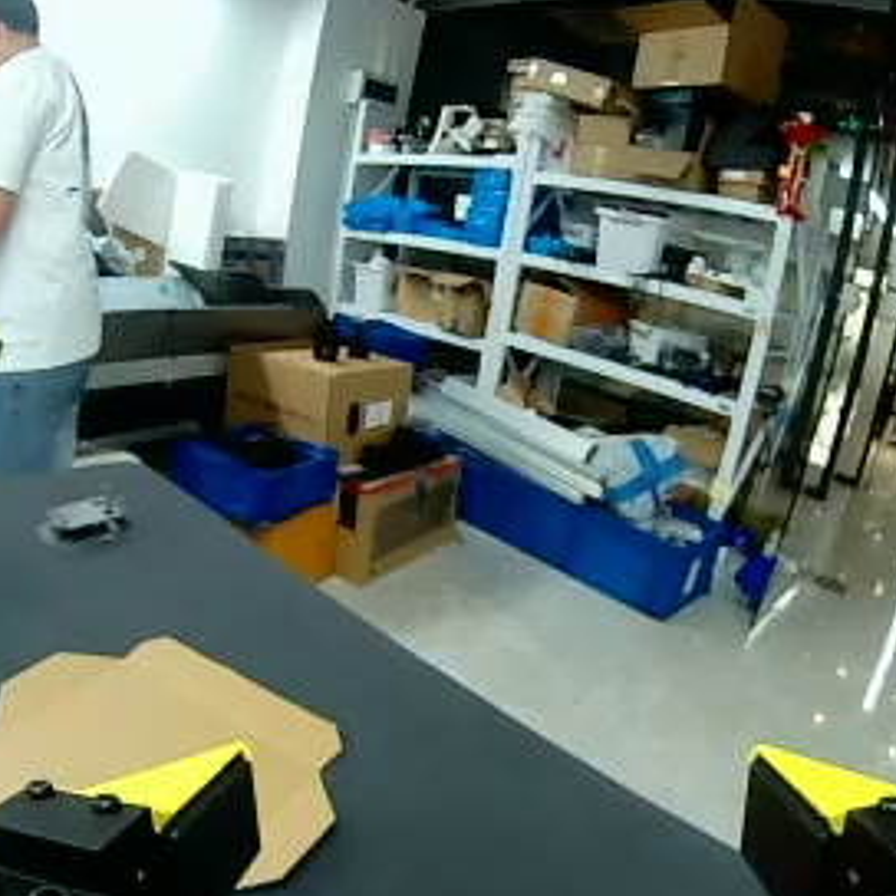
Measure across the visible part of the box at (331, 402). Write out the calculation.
Physical size: about 59.1 cm
Edges: (230, 385), (402, 415)
Size in pixels = sqrt((402 - 230)^2 + (415 - 385)^2) = 175 px
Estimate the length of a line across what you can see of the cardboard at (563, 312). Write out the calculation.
Physical size: about 47.8 cm
Edges: (518, 312), (630, 312)
Size in pixels = 630 - 518 = 112 px
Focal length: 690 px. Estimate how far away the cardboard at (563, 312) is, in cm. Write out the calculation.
Depth = focal length * physical size / size in pixels = 690 * 47.8 / 112 = 294.5 cm
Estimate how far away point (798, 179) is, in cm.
200.7
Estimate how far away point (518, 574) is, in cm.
240.1
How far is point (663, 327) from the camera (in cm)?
271.8
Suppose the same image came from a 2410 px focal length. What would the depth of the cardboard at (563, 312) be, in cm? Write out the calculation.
Depth = focal length * physical size / size in pixels = 2410 * 47.8 / 112 = 1028.6 cm
